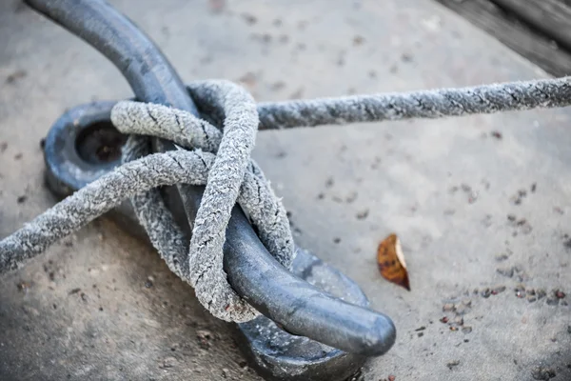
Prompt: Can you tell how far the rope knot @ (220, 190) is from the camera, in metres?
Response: I'd say 0.602m.

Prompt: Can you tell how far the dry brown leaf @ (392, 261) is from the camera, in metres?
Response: I'd say 0.722m.

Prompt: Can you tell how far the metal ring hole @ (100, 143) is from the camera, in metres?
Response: I'd say 0.760m.

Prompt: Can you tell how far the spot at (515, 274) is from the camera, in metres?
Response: I'd say 0.714m.

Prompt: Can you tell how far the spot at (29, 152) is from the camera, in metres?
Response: I'd say 0.786m.

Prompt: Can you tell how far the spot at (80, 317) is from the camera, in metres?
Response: I'd say 0.687m.

